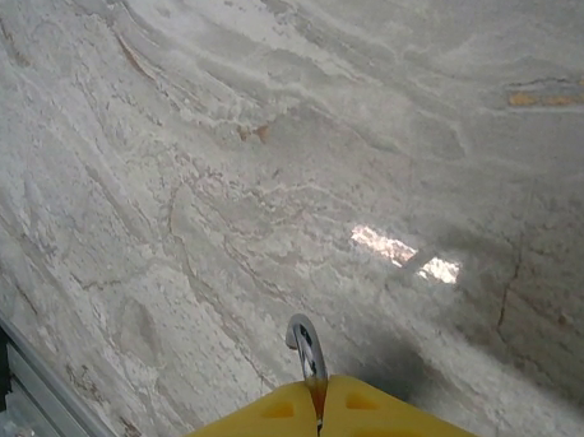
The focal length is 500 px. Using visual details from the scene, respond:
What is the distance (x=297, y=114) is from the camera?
4.84 inches

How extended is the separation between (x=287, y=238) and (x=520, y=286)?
6.2 cm

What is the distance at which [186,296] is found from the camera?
0.573 ft

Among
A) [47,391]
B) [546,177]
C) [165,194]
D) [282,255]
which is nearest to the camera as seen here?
[546,177]

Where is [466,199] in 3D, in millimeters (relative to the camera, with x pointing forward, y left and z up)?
(98, -35, 4)

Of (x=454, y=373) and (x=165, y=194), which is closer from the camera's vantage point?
(x=454, y=373)

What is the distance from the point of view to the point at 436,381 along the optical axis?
0.11 metres

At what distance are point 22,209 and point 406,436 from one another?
0.821 ft

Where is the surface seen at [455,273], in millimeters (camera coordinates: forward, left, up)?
(103, -34, -11)

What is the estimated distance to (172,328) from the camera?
0.19m

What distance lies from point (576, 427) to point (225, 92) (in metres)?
0.12

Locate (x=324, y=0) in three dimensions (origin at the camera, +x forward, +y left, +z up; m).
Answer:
(0.110, -0.007, 0.049)

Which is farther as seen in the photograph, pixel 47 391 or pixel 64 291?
pixel 47 391

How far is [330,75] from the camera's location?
0.11 m

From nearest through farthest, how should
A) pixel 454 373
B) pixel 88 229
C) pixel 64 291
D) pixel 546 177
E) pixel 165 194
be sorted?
pixel 546 177
pixel 454 373
pixel 165 194
pixel 88 229
pixel 64 291

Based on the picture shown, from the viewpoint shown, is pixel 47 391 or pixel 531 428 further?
pixel 47 391

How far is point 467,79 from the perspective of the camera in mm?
92

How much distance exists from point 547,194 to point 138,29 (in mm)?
133

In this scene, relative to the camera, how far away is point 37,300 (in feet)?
0.91

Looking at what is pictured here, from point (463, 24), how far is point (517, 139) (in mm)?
24

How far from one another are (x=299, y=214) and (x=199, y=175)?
42 mm

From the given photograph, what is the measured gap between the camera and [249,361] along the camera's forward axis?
0.16 meters

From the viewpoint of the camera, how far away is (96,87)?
0.611ft
